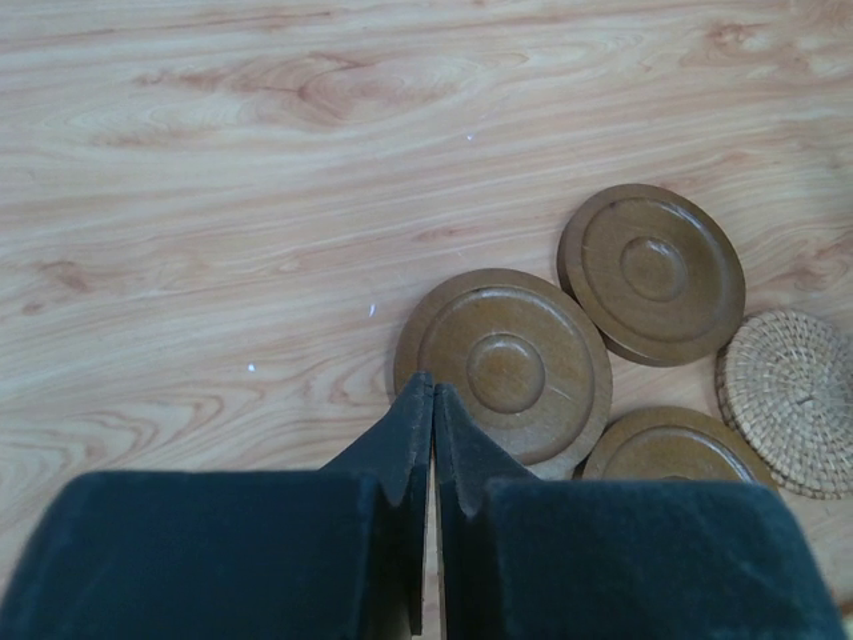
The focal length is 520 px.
[request] Measured directly from the gripper's fingertips, is the woven rattan disc seen at (787, 366) more than 20 in away? Return a boolean.
[reply] false
[request] If a person nudged the glossy grooved brown disc seen at (647, 263) into line with the gripper, toward which side of the image would they nudge it?
[reply] left
[request] To land on the woven rattan disc seen at (787, 366), should the glossy grooved brown disc seen at (647, 263) move up or down on screen?
[reply] down
